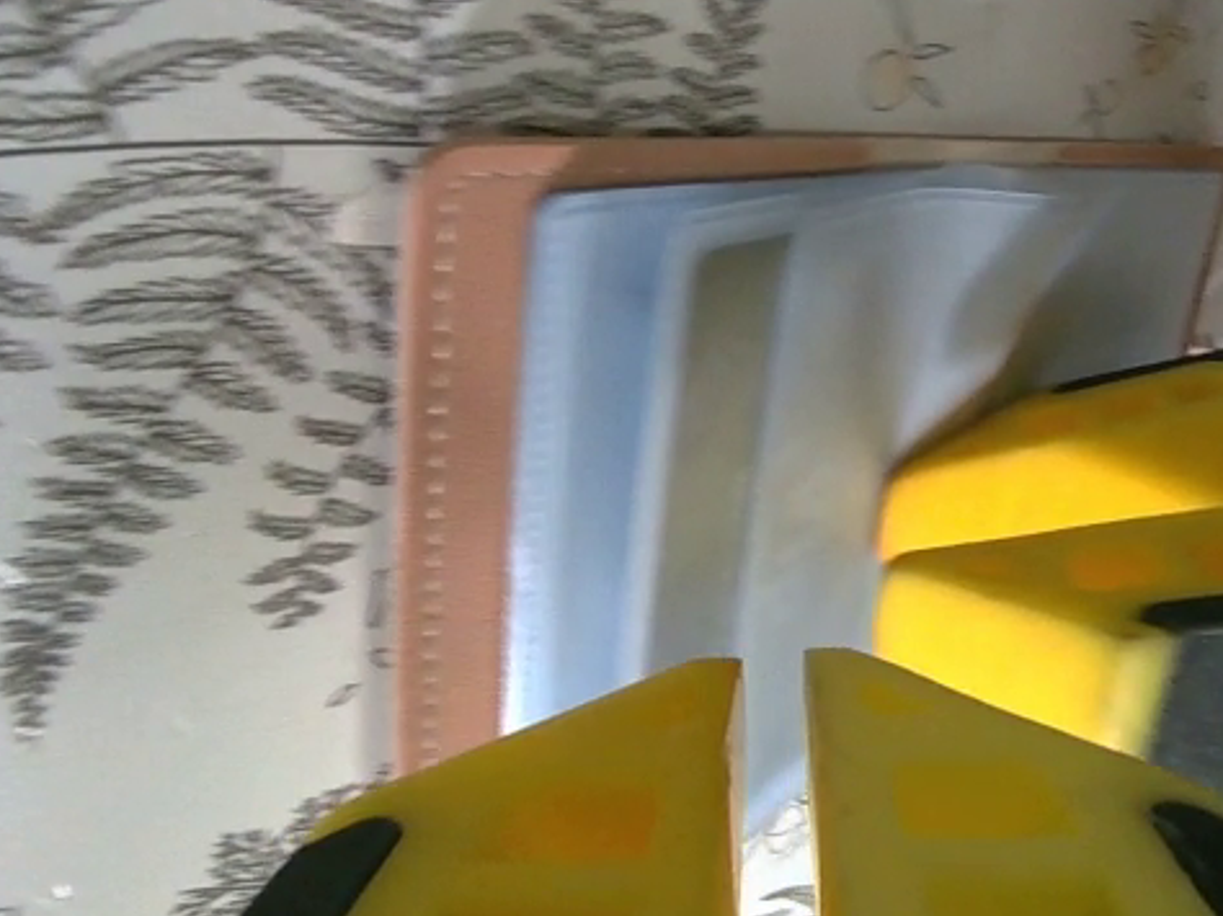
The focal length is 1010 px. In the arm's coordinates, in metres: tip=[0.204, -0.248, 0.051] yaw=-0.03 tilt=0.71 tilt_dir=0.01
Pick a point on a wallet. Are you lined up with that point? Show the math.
Wallet: pixel (682, 347)
Where the gripper would land if lowered straight down: (601, 557)
Gap right in the picture ≈ 0.012 m
Gap up in the picture ≈ 0.022 m
Picture right, in the arm's axes = (cos(yaw), sin(yaw)) = (cos(-0.03), sin(-0.03)) = (1.000, -0.030)
Picture up, in the arm's axes = (-sin(yaw), cos(yaw)) = (0.030, 1.000)
Move = gap right × picture right + gap up × picture up = 0.012 × (1.000, -0.030) + 0.022 × (0.030, 1.000) = (0.013, 0.022) m
New position = tip + move = (0.204, -0.248) + (0.013, 0.022) = (0.217, -0.226) m
Length of the move = √(0.013² + 0.022²) = 0.026 m
Lined up (within 0.02 m)? 0.026 ≥ 0.02, so no
